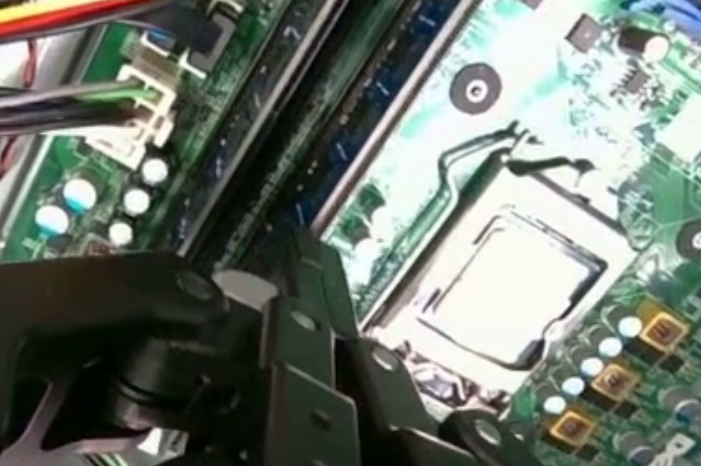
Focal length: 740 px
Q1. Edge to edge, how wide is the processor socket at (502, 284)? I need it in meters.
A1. Around 0.054 meters across.

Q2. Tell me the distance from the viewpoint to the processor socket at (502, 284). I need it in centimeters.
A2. Approximately 18.9 centimeters.

